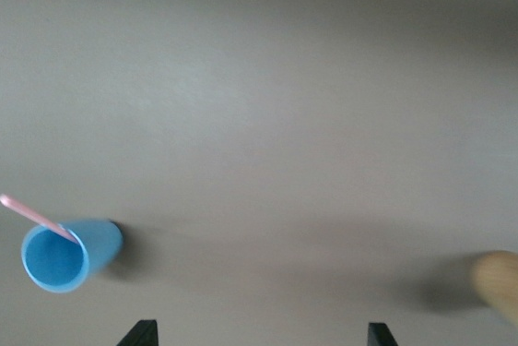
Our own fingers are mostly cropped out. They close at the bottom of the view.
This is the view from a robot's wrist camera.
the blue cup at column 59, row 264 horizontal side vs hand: left
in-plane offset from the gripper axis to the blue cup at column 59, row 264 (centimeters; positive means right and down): [-28, 6]
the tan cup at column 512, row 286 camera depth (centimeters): 41
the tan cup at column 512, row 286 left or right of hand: right
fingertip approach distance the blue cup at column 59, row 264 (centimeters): 29
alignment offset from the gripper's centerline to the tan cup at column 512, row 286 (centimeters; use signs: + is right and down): [27, 7]
